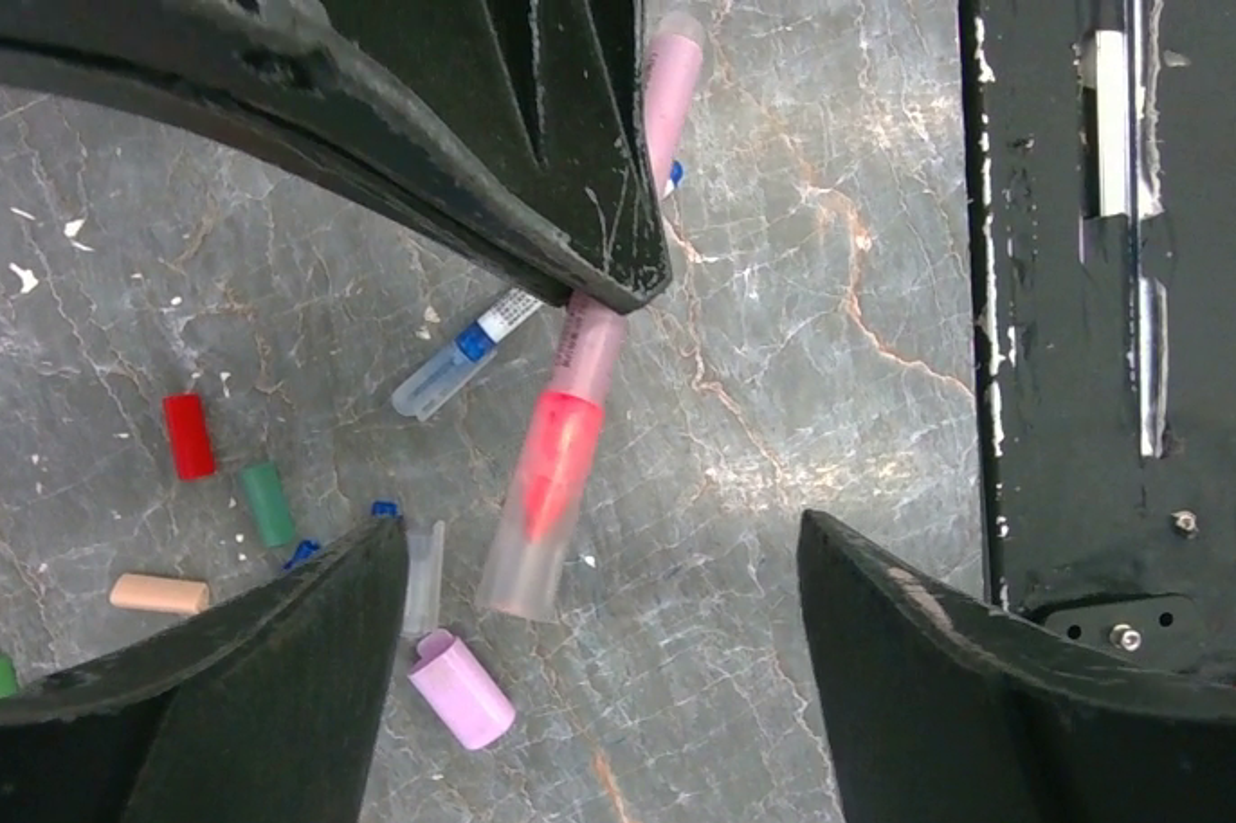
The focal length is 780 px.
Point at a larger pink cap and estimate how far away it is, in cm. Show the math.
Location: (462, 694)
Endpoints: (419, 641), (498, 737)
Apparent size = sqrt((498 - 419)**2 + (737 - 641)**2) = 124 px
Physical size ~ 4.7 cm
Depth = focal length * physical size / apparent size = 780 * 4.7 / 124 = 29.6 cm
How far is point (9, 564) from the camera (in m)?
0.286
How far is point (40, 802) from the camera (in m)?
0.053
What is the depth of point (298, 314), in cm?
28.4
